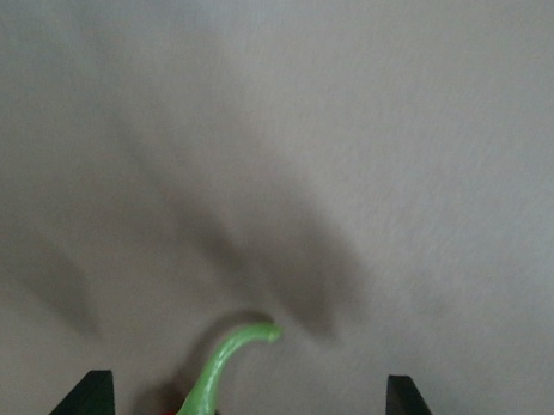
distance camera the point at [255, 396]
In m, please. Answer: About 0.178m
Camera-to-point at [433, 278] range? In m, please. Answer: About 0.172m
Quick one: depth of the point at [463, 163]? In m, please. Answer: About 0.165m
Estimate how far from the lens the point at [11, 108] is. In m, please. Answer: About 0.155m
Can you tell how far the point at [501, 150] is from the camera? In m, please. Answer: About 0.164m
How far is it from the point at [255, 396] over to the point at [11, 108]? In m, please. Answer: About 0.135m
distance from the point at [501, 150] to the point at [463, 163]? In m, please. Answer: About 0.014m
